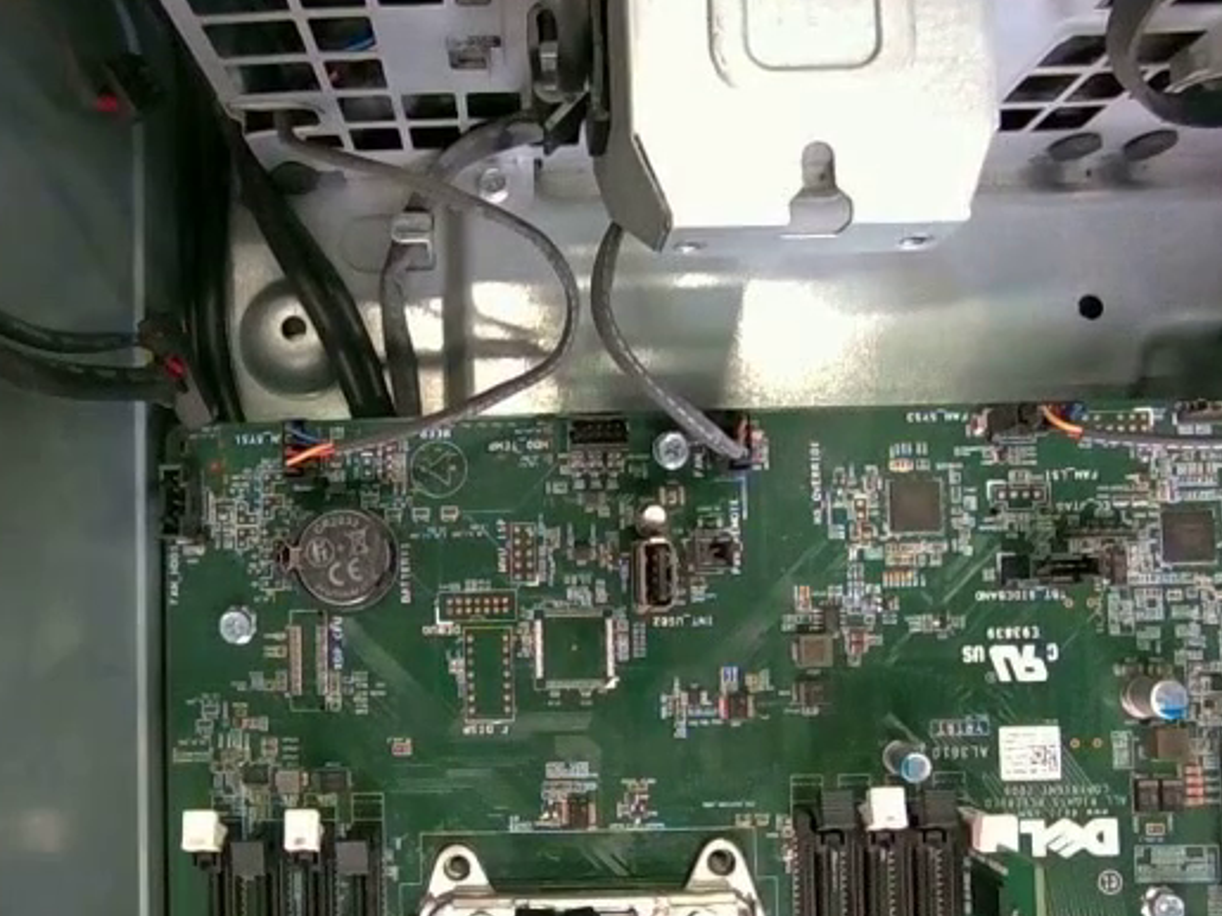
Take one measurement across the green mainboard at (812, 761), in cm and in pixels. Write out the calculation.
True span ≈ 22.4 cm
Opposite edges: (169, 761), (1220, 761)
Apparent span = 1220 - 169 = 1051 px
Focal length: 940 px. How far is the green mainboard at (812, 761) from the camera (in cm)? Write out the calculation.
Distance from the camera = focal length × true span / apparent span = 940 × 22.4 / 1051 = 20.0 cm
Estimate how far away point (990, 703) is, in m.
0.20
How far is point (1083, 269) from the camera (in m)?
0.21
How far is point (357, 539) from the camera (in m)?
0.20
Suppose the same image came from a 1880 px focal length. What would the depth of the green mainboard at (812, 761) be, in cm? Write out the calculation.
Distance from the camera = focal length × true span / apparent span = 1880 × 22.4 / 1051 = 40.1 cm
